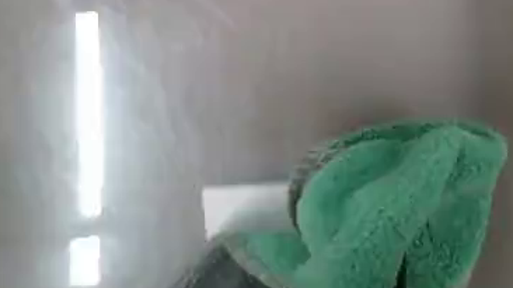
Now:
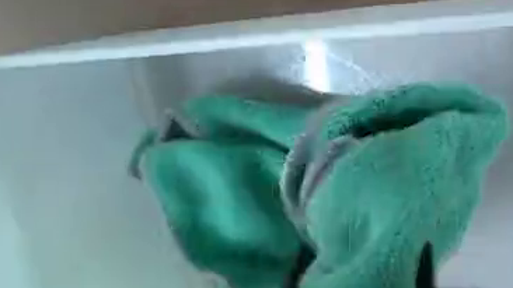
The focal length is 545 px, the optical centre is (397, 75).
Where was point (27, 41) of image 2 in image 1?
out of view
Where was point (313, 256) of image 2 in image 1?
on the gripper
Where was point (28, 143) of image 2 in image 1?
out of view
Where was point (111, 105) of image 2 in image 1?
out of view
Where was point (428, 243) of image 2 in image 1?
on the gripper
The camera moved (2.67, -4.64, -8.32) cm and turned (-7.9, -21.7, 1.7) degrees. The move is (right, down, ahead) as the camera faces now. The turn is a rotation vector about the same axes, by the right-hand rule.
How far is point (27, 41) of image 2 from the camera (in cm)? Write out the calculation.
In image 1: out of view, so can't triangulate
Depth by eye ≈ 31.8 cm
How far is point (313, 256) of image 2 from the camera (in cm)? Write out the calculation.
In image 1: it moves with the camera, so can't triangulate
Depth by eye ≈ 14.3 cm
